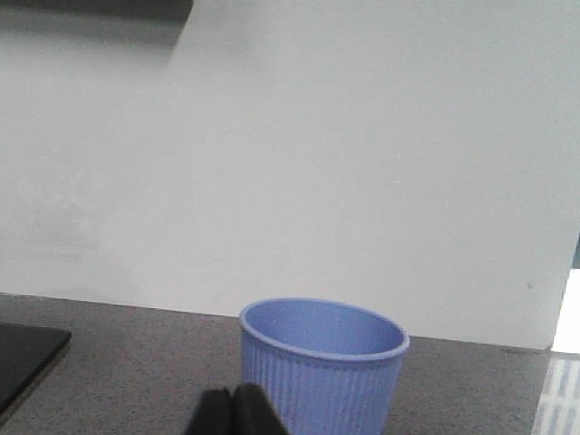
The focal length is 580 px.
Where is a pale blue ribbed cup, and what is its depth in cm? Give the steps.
Position in the image: (323, 358)
Edges: (242, 371), (385, 415)
Size in the image = √((385 − 242)² + (415 − 371)²) = 150 px
True size ≈ 7.0 cm
Depth = focal length × true size / size in the image = 580 × 7.0 / 150 = 27.1 cm
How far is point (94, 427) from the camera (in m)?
0.379
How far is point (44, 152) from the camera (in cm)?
57.5
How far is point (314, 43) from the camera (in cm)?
53.4
